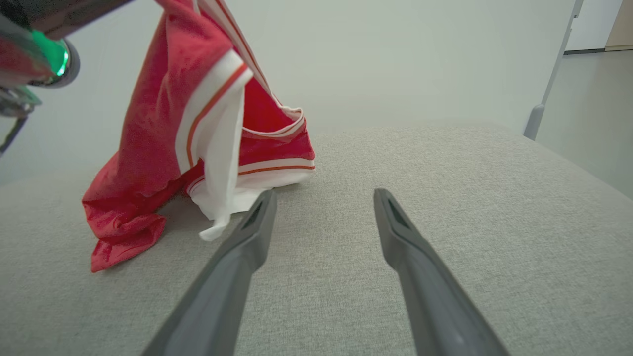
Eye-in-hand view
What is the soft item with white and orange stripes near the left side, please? A red striped cloth, possibly a towel
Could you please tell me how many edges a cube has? Twelve edges
Tell me the distance from the viewpoint to the spot at column 452, row 134. Report lengths in metres. Leave out the unit. 0.406
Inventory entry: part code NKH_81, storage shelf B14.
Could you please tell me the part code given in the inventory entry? The part code in the entry is NKH_81.
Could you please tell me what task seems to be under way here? A robot seems to be handling or lifting a piece of fabric from a grey surface.
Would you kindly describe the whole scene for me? A red cloth with white and orange stripes hangs down onto a light grey textured surface on the left. Two dark gripper fingers reach in from the bottom, and part of another dark device with a green light is at the upper left. A pale wall or panel stands behind the surface.
Which is nearest the camera out of the spot seen at column 445, row 223 and the spot seen at column 148, row 122? spot seen at column 148, row 122
